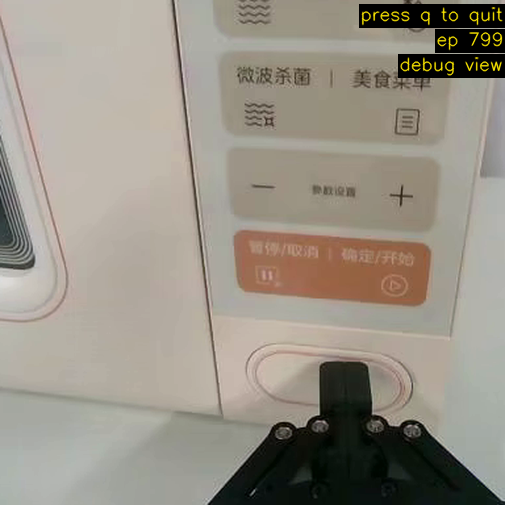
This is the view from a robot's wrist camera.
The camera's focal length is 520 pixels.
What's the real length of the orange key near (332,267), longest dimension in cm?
6.0 cm
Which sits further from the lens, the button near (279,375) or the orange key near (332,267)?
the button
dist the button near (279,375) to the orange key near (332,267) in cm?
5.2 cm
